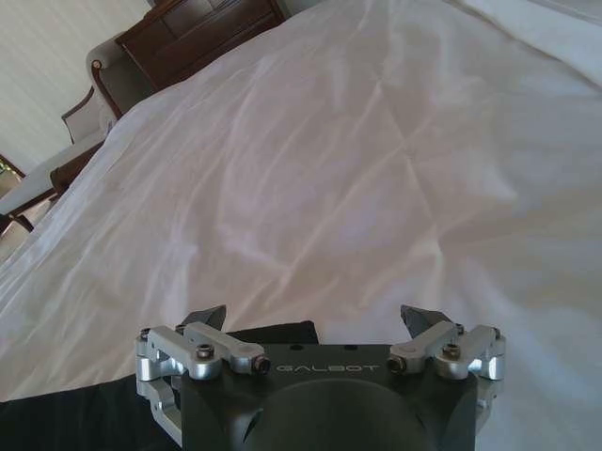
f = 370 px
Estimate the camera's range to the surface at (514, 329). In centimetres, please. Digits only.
19.6
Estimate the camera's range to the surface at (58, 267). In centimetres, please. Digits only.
60.2
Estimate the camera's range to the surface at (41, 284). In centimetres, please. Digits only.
58.0
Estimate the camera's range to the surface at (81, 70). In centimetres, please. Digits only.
320.9
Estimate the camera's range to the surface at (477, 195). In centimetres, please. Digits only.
27.6
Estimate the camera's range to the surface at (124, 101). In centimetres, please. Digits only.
277.4
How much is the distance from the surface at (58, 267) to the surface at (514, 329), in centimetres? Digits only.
65.0
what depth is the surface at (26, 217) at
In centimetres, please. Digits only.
354.0
